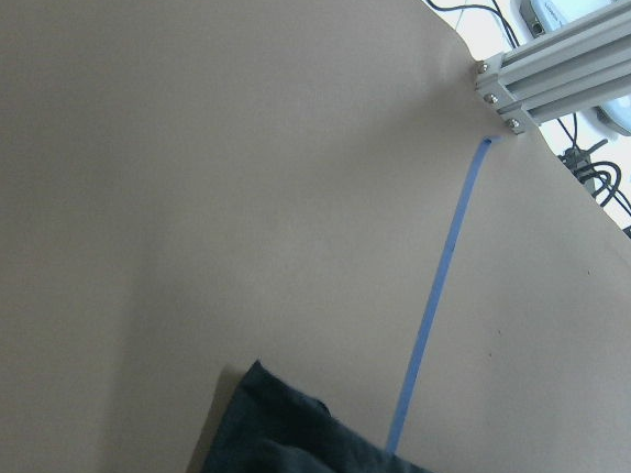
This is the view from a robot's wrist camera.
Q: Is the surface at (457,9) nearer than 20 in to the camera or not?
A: No.
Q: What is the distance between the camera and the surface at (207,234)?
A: About 10.9 in.
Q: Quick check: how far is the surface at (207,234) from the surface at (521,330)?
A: About 11.0 in.
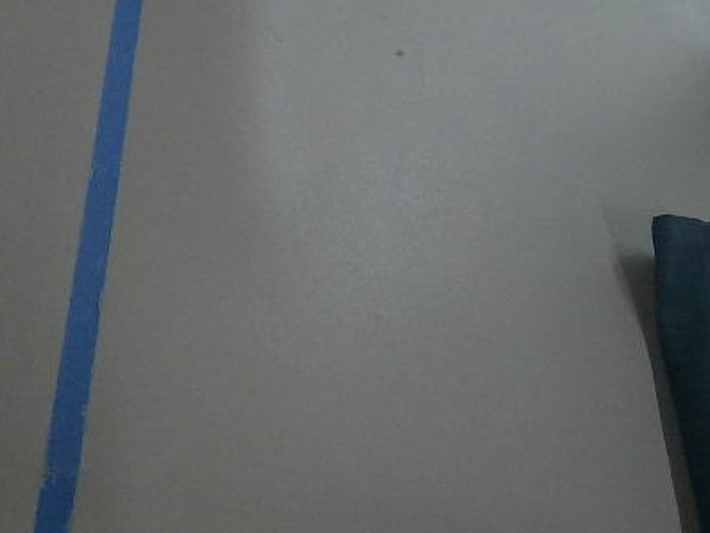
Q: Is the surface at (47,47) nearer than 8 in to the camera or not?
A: No.
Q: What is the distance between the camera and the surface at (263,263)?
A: About 11.9 in.
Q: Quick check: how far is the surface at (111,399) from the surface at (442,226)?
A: About 6.1 in.
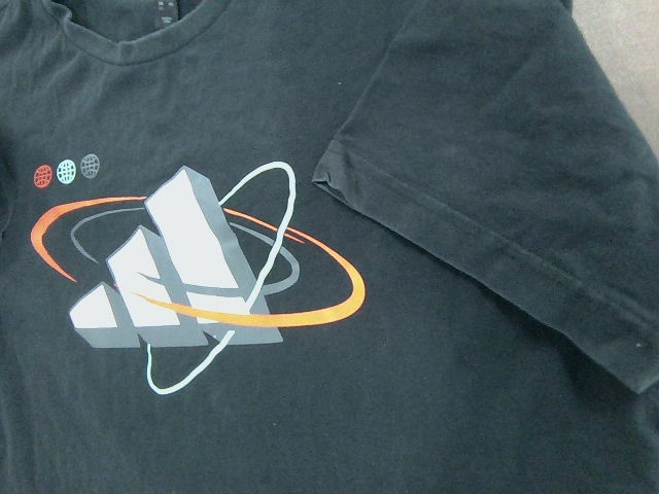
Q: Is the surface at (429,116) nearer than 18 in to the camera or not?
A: Yes.
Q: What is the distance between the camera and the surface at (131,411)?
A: About 12.2 in.
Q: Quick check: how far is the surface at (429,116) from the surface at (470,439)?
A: About 6.4 in.
